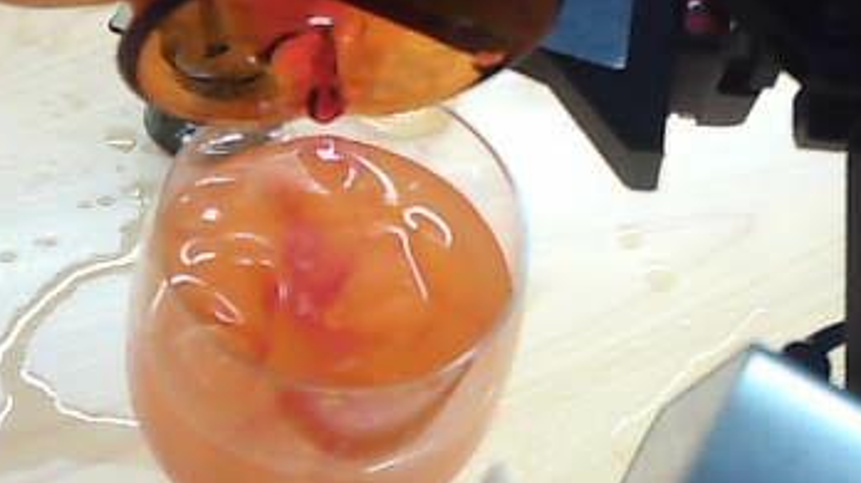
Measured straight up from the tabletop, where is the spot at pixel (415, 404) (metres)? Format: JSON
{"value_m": 0.18}
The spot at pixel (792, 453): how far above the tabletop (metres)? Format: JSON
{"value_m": 0.28}
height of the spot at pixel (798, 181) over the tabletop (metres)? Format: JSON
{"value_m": 0.00}
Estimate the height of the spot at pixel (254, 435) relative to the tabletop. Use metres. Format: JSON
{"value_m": 0.17}
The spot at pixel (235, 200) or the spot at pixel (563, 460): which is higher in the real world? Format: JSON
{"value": "spot at pixel (235, 200)"}
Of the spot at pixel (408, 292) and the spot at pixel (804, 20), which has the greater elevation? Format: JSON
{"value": "spot at pixel (804, 20)"}
